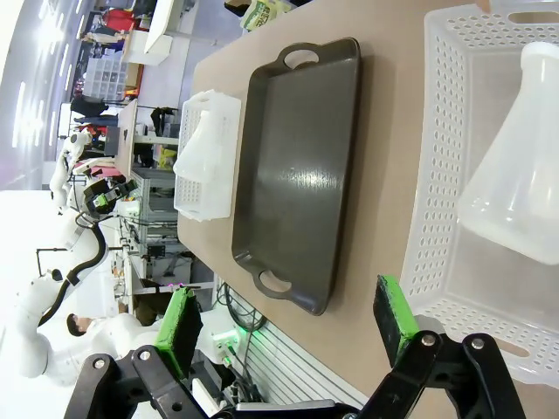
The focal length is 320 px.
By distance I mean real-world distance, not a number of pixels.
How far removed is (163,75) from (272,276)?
215.86 inches

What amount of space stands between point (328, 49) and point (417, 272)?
0.333m

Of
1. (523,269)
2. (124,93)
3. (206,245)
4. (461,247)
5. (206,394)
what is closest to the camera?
(523,269)

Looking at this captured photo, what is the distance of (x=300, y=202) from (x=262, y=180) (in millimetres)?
119

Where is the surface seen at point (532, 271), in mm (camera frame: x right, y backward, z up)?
(231, -223, -49)

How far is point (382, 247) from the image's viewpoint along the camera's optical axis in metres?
0.376

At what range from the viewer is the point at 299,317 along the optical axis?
1.662ft

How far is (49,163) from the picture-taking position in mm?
4720

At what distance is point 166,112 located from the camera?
4097mm

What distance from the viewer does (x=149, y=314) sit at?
2670 millimetres

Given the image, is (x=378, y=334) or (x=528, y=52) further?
(x=378, y=334)

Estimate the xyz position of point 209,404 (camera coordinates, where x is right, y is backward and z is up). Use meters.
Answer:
(-0.280, -1.075, -0.731)

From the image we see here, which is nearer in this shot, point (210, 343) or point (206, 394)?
point (210, 343)

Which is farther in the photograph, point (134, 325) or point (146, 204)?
point (146, 204)

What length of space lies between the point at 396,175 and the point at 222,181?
0.413 meters

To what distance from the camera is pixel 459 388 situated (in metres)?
0.084

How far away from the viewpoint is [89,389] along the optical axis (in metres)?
0.073

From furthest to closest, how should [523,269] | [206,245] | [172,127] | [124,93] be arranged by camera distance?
[124,93], [172,127], [206,245], [523,269]

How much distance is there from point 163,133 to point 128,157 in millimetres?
2153

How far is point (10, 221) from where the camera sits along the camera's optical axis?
3.040 metres

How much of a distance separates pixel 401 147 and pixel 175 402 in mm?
352

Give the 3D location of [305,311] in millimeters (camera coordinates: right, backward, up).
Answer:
(40, -495, -150)

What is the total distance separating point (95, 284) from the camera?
2522mm
